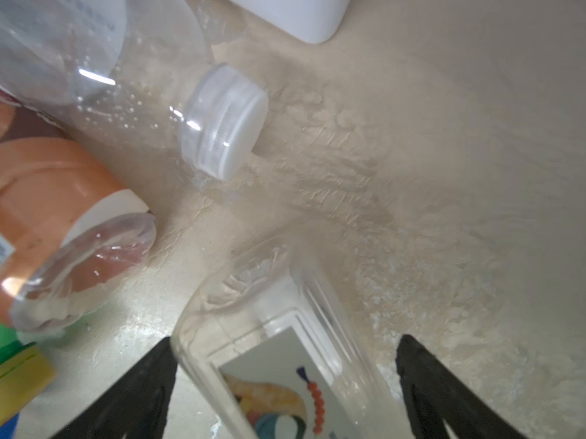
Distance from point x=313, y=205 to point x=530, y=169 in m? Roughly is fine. Roughly 0.13 metres.
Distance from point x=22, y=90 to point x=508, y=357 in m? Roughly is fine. Roughly 0.27 metres.
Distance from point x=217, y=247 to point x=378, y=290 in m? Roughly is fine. Roughly 0.10 metres.
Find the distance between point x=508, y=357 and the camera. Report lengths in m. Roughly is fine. Roughly 0.16 metres.
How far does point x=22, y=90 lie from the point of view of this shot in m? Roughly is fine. Roughly 0.09 metres.
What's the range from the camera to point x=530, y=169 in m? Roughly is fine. Roughly 0.15 metres.
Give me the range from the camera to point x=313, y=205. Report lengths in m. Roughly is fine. Roughly 0.14 metres.
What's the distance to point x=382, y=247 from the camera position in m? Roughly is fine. Roughly 0.14 metres.
